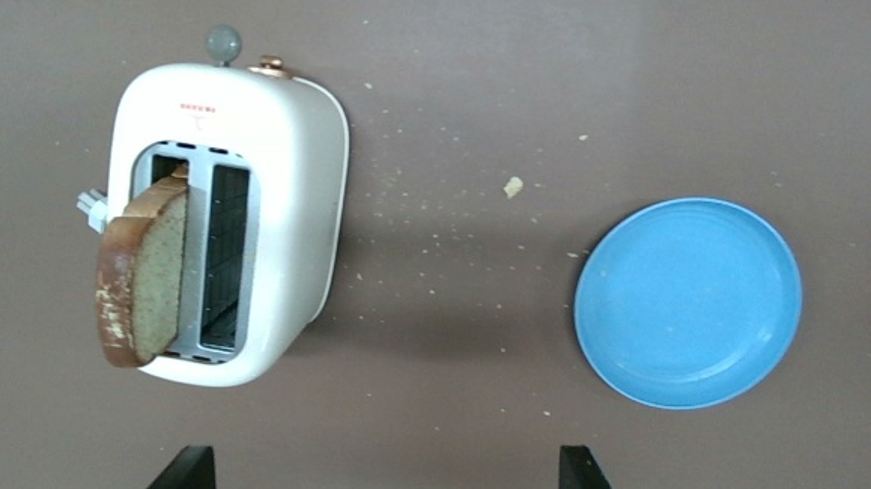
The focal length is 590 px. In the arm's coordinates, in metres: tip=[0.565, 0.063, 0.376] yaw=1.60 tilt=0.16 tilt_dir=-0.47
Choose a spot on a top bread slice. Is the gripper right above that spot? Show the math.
Top bread slice: at (142, 246)
Spot straight below the gripper: (445, 212)
Gap right in the image ≈ -0.162 m
Gap up in the image ≈ 0.023 m (as if seen from straight overhead; perspective puts the point's pixel below the landing spot)
Image right, in the arm's axes = (cos(yaw), sin(yaw)) = (cos(1.60), sin(1.60)) = (-0.029, 1.000)
Image up, in the arm's axes = (-sin(yaw), cos(yaw)) = (-1.000, -0.029)
Move = gap right × image right + gap up × image up = -0.162 × (-0.029, 1.000) + 0.023 × (-1.000, -0.029) = (-0.018, -0.163) m
Goal = tip + move = (0.565, 0.063) + (-0.018, -0.163) = (0.547, -0.100) m
Distance to move = √((-0.018)² + (-0.163)²) = 0.164 m
Lined up (within 0.02 m)? 0.164 ≥ 0.02, so no
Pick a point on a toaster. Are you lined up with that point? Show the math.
Toaster: at (256, 134)
Spot straight below the gripper: (445, 212)
Gap right in the image ≈ -0.114 m
Gap up in the image ≈ 0.081 m
Image right, in the arm's axes = (cos(yaw), sin(yaw)) = (cos(1.60), sin(1.60)) = (-0.029, 1.000)
Image up, in the arm's axes = (-sin(yaw), cos(yaw)) = (-1.000, -0.029)
Move = gap right × image right + gap up × image up = -0.114 × (-0.029, 1.000) + 0.081 × (-1.000, -0.029) = (-0.078, -0.116) m
Goal = tip + move = (0.565, 0.063) + (-0.078, -0.116) = (0.487, -0.053) m
Distance to move = √((-0.078)² + (-0.116)²) = 0.140 m
Lined up (within 0.02 m)? 0.140 ≥ 0.02, so no
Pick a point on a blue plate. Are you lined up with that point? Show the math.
Blue plate: at (689, 291)
Spot straight below the gripper: (445, 212)
Gap right in the image ≈ 0.223 m
Gap up in the image ≈ -0.075 m
Image right, in the arm's axes = (cos(yaw), sin(yaw)) = (cos(1.60), sin(1.60)) = (-0.029, 1.000)
Image up, in the arm's axes = (-sin(yaw), cos(yaw)) = (-1.000, -0.029)
Move = gap right × image right + gap up × image up = 0.223 × (-0.029, 1.000) + (-0.075) × (-1.000, -0.029) = (0.069, 0.225) m
Goal = tip + move = (0.565, 0.063) + (0.069, 0.225) = (0.634, 0.288) m
Distance to move = √(0.069² + 0.225²) = 0.235 m
Lined up (within 0.02 m)? 0.235 ≥ 0.02, so no
